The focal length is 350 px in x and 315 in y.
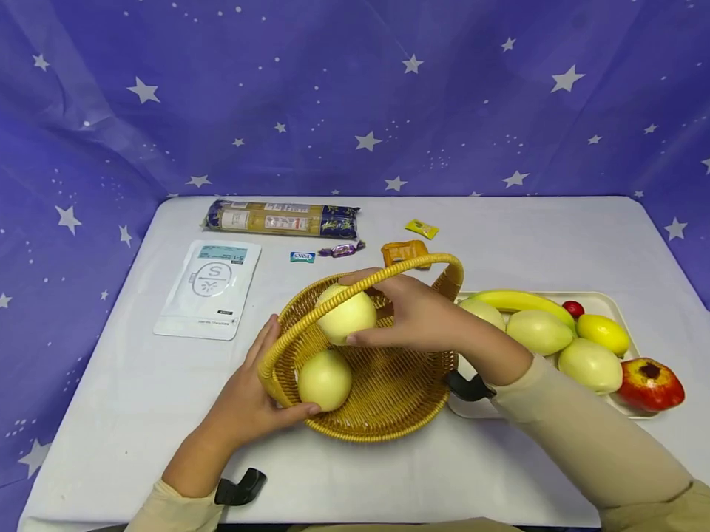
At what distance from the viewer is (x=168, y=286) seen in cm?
60.2

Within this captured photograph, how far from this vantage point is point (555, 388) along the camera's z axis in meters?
0.32

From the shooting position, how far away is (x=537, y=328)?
49.6 cm

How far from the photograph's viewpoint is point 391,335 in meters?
0.35

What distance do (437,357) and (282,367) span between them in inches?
9.05

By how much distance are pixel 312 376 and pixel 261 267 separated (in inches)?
10.41

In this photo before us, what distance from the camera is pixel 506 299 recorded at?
0.55m

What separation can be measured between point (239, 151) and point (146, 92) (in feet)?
0.53

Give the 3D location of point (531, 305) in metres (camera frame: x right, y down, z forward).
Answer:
(0.274, 0.068, 0.537)

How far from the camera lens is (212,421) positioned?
1.323 feet

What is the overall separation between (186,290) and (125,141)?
0.29m

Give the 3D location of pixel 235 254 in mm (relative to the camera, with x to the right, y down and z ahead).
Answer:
(-217, -23, 633)

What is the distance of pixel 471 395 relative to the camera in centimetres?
39.6

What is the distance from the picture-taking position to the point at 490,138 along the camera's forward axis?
619mm

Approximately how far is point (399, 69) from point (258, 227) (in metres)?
0.37

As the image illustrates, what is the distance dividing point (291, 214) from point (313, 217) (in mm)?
42

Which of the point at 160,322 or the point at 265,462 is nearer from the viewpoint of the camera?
the point at 265,462

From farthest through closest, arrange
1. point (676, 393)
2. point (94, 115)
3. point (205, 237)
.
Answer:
point (205, 237) > point (94, 115) > point (676, 393)

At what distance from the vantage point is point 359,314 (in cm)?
38.9

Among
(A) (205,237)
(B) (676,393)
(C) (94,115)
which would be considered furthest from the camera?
(A) (205,237)

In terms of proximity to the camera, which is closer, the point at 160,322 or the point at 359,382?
the point at 359,382

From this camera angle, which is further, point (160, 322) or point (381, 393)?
point (160, 322)

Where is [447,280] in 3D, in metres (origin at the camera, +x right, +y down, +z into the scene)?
(0.110, 0.019, 0.412)
